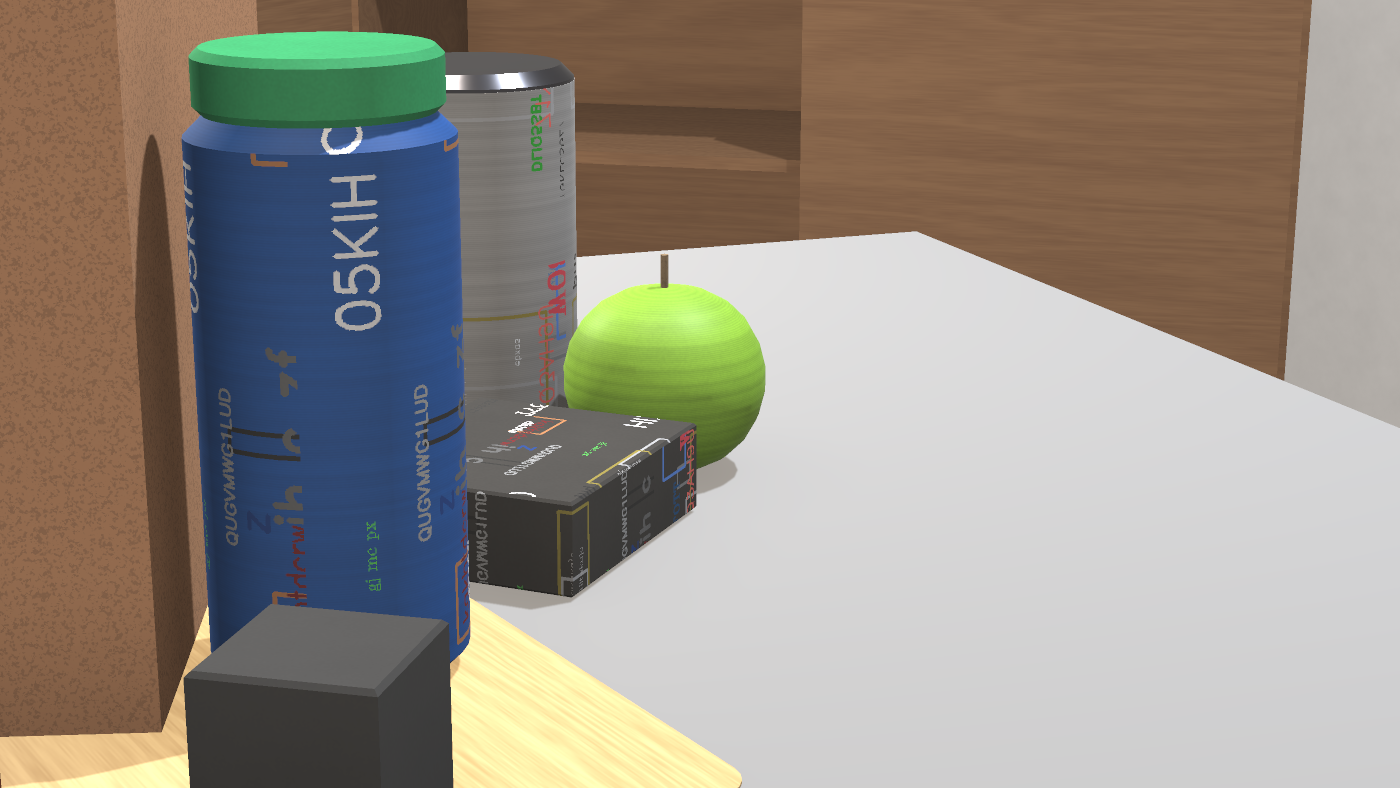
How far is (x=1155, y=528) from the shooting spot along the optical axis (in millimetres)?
658

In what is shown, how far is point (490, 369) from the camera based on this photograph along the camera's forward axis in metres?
0.703

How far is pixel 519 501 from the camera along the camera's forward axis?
597 millimetres

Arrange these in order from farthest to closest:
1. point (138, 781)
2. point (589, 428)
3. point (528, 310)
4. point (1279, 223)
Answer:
point (1279, 223) > point (528, 310) > point (589, 428) > point (138, 781)

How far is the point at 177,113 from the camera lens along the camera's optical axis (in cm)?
55.5

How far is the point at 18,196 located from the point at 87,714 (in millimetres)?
118

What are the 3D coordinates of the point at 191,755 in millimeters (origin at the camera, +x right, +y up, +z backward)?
(-100, -71, -448)

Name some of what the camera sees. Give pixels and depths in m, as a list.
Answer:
- box (569,491): 0.601 m

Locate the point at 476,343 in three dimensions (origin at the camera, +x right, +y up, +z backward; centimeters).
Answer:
(-6.9, 1.5, -70.0)

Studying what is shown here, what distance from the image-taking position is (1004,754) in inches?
19.94

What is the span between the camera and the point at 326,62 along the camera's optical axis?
490 millimetres

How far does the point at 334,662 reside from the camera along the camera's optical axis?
0.449 m

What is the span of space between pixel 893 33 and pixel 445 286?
1304mm

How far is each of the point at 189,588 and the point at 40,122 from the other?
0.442ft

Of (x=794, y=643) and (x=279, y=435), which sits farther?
(x=794, y=643)

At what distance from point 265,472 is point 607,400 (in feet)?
0.604

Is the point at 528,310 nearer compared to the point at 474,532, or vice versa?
the point at 474,532

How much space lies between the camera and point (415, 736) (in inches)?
17.99
